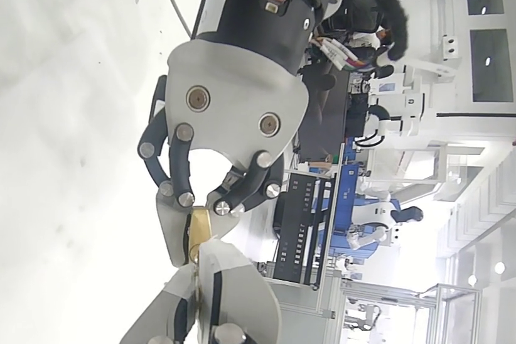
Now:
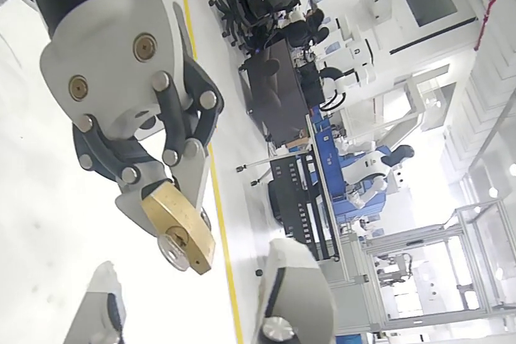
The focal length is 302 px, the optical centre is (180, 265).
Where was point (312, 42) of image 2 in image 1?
[374, 75]
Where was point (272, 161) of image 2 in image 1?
[292, 174]
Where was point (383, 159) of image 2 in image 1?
[393, 212]
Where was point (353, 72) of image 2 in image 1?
[399, 120]
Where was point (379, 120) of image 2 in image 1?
[400, 173]
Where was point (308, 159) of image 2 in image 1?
[327, 185]
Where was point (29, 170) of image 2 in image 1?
[94, 99]
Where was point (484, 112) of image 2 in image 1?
[495, 205]
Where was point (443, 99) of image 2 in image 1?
[465, 178]
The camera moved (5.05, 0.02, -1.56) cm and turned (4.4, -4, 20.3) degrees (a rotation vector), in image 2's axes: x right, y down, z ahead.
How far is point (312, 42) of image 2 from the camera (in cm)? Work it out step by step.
In image 1: (374, 75)
Lens distortion: too large to triangulate
Estimated depth ≈ 379.0 cm
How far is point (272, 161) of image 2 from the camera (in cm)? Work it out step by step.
In image 1: (292, 174)
Lens distortion: small
Corrected for the turn = (292, 174) rotated by (-4.4, 4, -20.3) degrees = (278, 160)
Shift in x = 278 - 272 = 6 px, too small to triangulate
Estimated depth ≈ 299.3 cm
